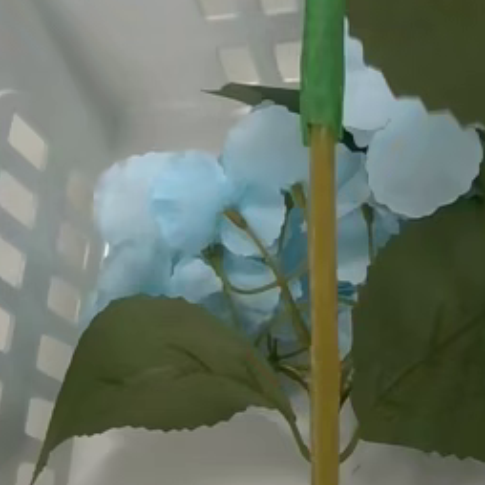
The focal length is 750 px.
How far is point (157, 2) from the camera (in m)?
0.30
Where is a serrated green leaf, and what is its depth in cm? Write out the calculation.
Pixel: (136, 361)
Opposite edges: (135, 296), (162, 431)
Size in the image = √((162 − 135)² + (431 − 296)²) = 138 px
Real size ≈ 4.5 cm
Depth = focal length × real size / size in the image = 750 × 4.5 / 138 = 24.5 cm
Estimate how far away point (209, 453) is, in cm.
29.4
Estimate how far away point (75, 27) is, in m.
0.31
